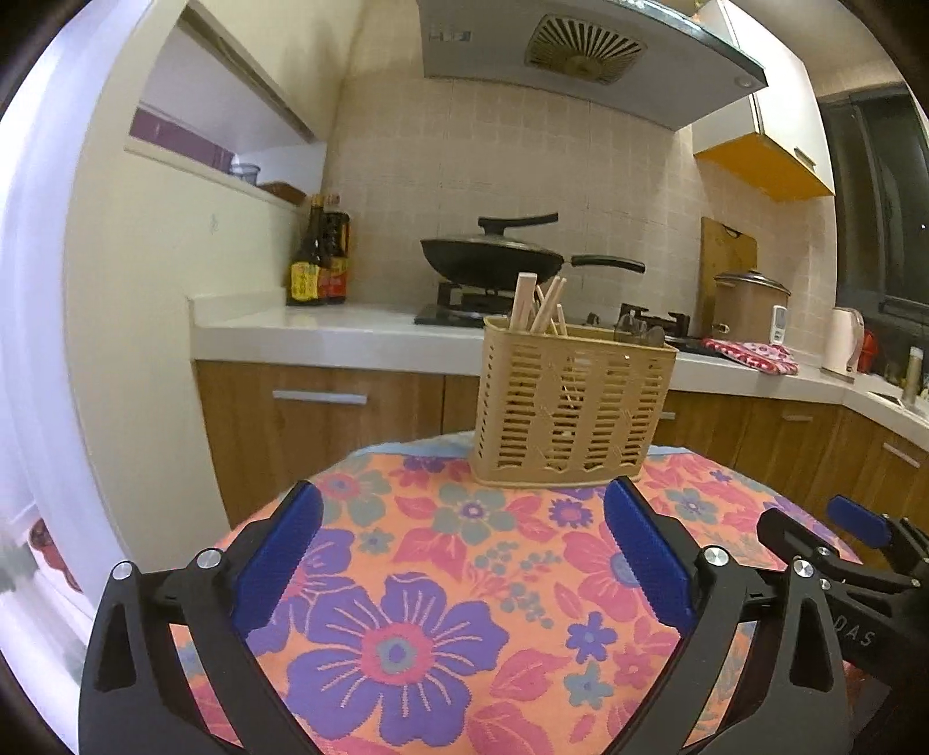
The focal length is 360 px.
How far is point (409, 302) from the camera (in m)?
1.016
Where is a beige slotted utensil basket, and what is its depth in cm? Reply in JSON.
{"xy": [571, 407], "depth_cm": 30.4}
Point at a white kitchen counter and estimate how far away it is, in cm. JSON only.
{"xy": [326, 331], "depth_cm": 43.8}
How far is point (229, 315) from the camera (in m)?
0.518
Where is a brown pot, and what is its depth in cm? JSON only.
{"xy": [748, 305], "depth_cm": 77.8}
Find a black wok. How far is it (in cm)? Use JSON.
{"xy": [493, 256], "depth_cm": 62.7}
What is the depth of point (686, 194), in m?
0.951
